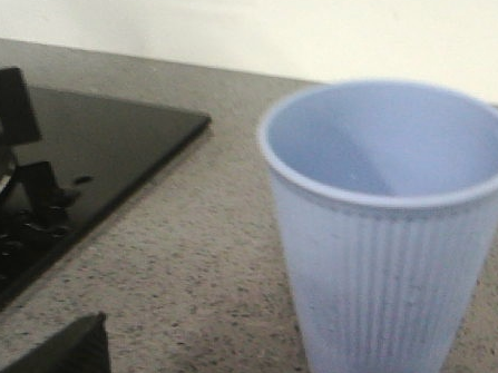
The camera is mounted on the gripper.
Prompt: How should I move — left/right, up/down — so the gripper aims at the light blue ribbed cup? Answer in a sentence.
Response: Shift it 1.9 cm to the right and 0.6 cm up.

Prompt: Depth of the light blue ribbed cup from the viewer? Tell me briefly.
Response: Roughly 15.2 cm from the viewpoint.

